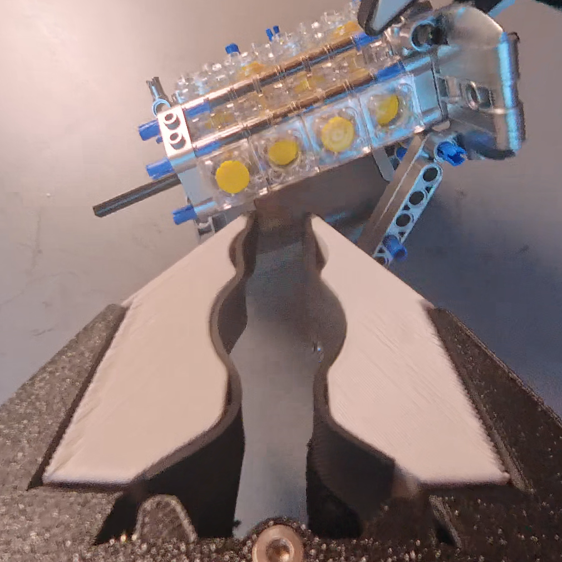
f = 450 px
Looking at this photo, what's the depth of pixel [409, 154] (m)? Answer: Its depth is about 0.14 meters.
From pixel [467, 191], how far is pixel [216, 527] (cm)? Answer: Straight line: 17 centimeters.
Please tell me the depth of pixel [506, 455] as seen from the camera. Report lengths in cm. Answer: 7 centimeters or so.
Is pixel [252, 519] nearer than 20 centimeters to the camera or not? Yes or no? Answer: Yes.
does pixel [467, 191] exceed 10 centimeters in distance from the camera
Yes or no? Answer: Yes.
